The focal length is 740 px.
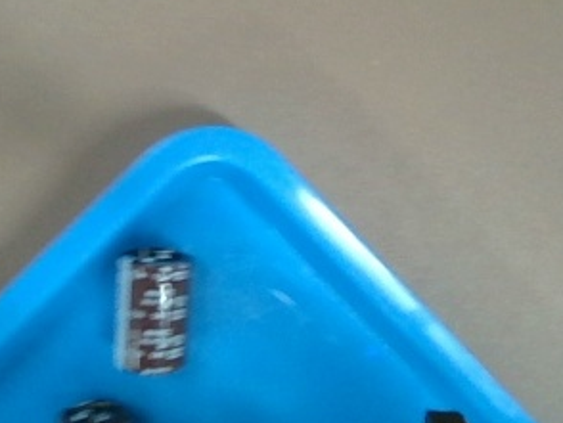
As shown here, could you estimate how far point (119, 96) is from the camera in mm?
304

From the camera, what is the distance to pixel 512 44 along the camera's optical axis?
1.084 ft

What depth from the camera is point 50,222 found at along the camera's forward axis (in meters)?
0.309

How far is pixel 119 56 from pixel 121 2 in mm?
22

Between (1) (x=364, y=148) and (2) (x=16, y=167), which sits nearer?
(2) (x=16, y=167)

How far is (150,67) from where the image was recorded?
304 millimetres

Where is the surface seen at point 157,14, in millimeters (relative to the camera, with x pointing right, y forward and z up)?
(-51, 301, 82)

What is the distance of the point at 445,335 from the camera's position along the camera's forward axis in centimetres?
31.3

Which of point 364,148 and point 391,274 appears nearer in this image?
point 391,274

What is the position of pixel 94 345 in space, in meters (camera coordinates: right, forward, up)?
(-0.080, 0.319, -0.057)

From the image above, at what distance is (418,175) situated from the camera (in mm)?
333

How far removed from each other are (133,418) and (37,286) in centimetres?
8.3

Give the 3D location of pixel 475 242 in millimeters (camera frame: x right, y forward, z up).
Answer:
(88, 344, -14)

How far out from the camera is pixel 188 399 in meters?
0.331

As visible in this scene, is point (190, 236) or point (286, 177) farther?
point (190, 236)

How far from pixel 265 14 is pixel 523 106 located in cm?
12.4

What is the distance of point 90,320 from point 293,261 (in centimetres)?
9.1

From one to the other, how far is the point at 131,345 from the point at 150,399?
0.046m

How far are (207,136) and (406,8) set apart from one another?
0.356 ft

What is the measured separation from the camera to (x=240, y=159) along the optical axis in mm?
285

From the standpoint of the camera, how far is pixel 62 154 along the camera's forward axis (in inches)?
11.99
